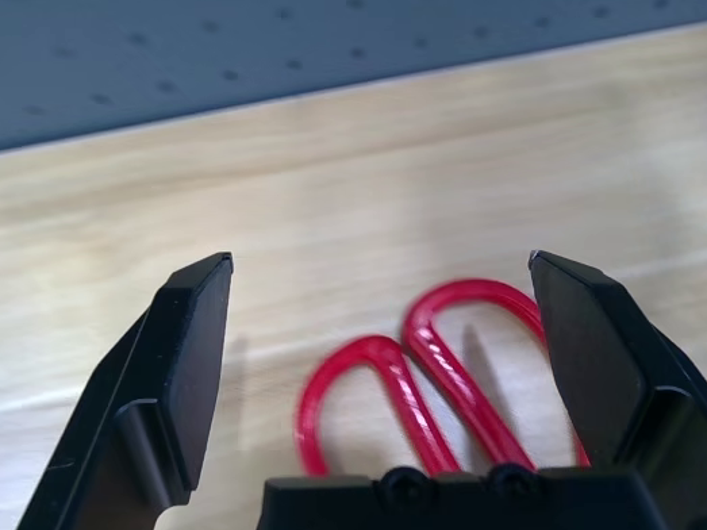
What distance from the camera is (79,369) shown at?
194 mm

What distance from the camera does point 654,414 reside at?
0.083 metres

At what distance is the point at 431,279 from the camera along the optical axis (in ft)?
0.625

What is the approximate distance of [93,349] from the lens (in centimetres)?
19.6

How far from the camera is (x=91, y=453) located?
71 mm

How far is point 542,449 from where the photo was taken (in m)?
0.169

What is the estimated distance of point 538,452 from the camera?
0.555 feet
